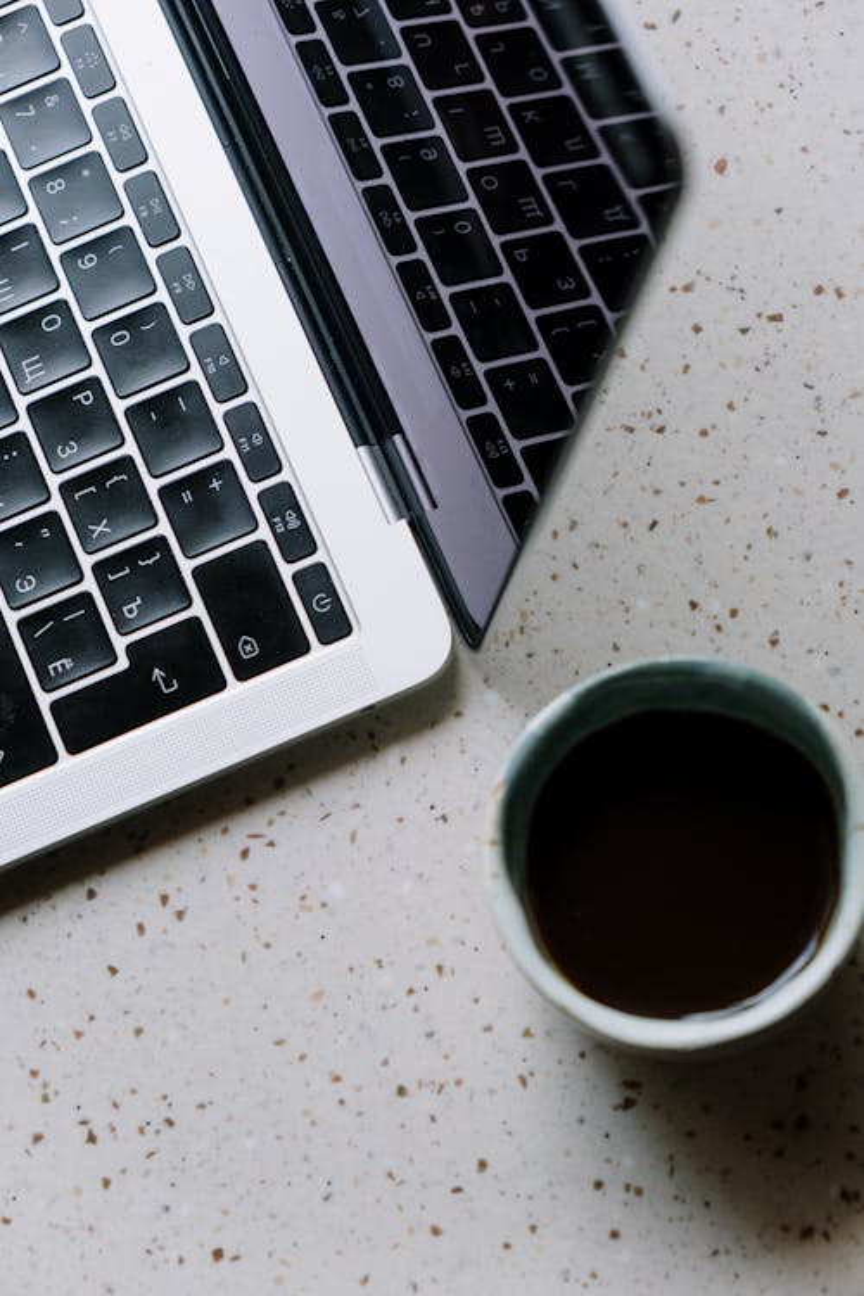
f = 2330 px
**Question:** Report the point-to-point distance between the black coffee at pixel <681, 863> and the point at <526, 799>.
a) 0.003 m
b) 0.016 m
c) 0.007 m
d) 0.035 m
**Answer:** d)

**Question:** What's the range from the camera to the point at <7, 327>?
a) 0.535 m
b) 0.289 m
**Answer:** a)

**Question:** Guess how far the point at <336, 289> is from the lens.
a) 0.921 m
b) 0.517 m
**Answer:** b)

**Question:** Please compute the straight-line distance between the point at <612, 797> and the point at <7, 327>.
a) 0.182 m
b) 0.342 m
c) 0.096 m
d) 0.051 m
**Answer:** a)

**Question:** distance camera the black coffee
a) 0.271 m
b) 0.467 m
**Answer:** b)

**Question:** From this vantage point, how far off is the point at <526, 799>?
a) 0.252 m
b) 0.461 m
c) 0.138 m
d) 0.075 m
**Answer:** b)

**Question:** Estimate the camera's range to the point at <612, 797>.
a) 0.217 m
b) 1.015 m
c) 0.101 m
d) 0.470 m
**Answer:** d)

